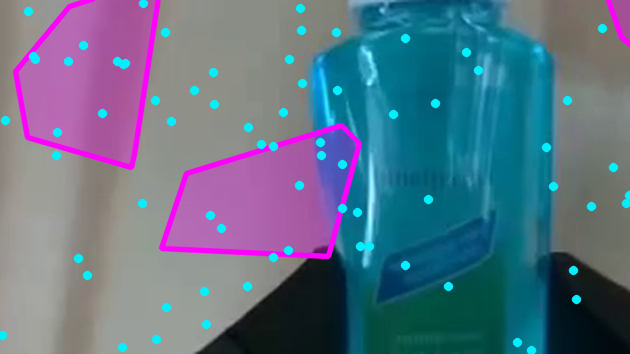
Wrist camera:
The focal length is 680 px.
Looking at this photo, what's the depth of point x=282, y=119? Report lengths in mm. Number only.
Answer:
134
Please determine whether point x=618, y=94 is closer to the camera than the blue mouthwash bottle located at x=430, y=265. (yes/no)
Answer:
No.
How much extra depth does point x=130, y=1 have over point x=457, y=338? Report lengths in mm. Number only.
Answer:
54
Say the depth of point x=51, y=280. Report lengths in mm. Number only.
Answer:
158
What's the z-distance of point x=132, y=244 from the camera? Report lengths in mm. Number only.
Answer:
150
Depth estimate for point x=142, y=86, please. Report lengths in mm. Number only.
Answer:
143
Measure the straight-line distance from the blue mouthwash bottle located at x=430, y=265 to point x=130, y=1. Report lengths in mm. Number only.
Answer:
89
